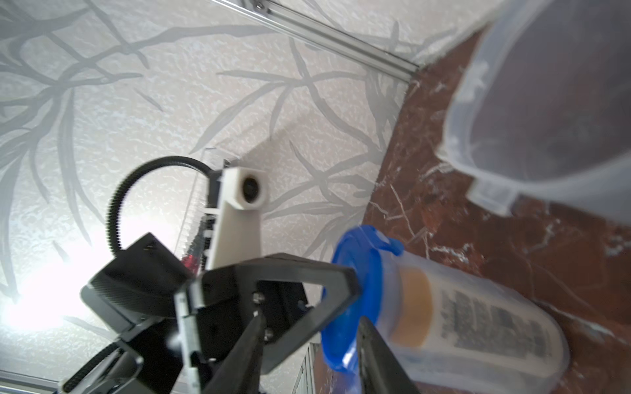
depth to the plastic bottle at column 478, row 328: 0.13 metres
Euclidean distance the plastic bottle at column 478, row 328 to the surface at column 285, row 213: 0.48 metres
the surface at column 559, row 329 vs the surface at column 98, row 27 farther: The surface at column 98, row 27
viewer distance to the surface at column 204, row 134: 0.54 metres
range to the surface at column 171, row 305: 0.19 metres
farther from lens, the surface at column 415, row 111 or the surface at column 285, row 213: The surface at column 285, row 213
